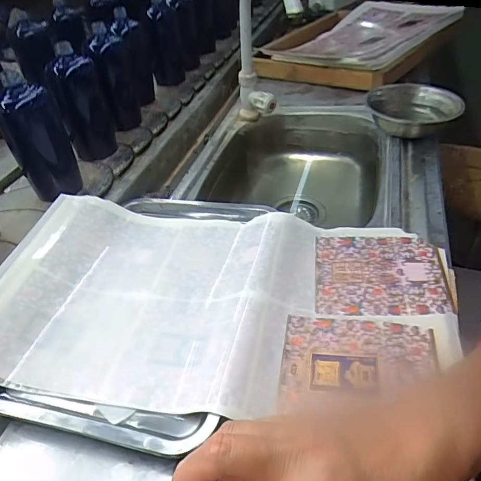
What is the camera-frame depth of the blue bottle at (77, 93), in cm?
75.4
